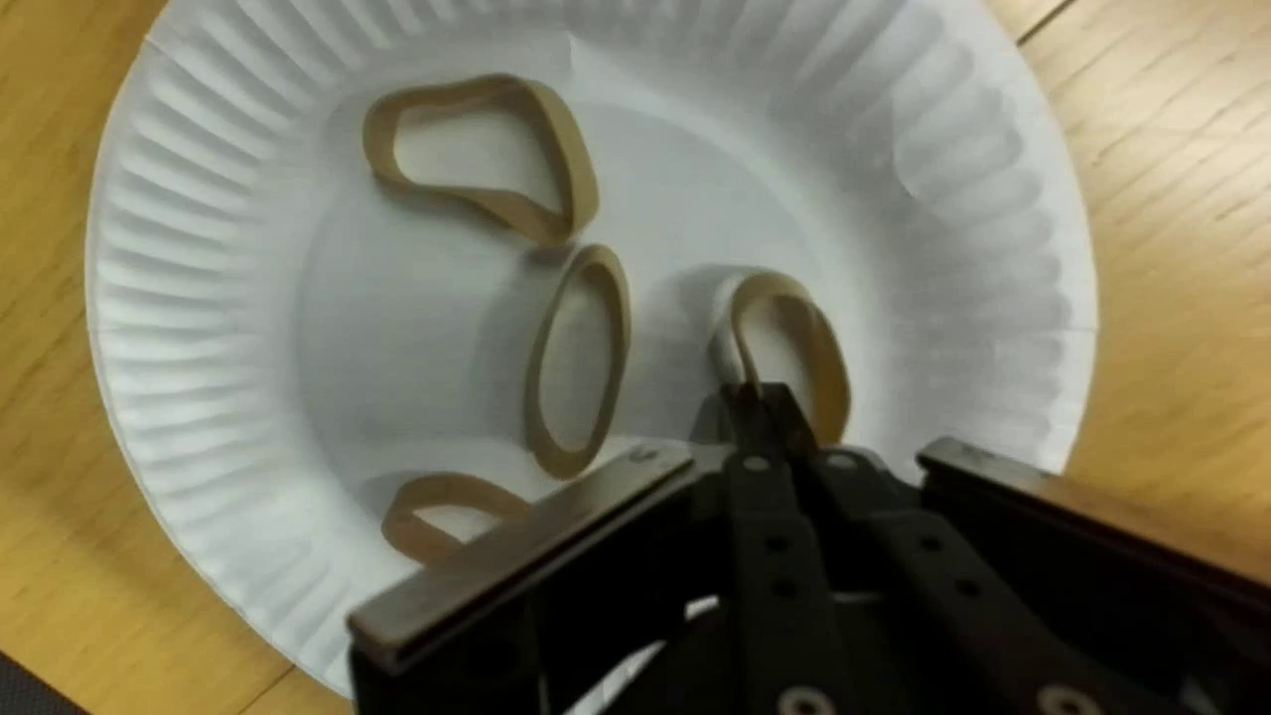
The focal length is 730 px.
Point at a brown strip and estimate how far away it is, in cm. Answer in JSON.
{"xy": [549, 226], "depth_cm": 16.6}
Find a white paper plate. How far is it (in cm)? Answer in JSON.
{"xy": [822, 132], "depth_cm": 15.3}
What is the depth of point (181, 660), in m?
0.228
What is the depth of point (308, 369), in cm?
18.5
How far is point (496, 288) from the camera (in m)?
0.173
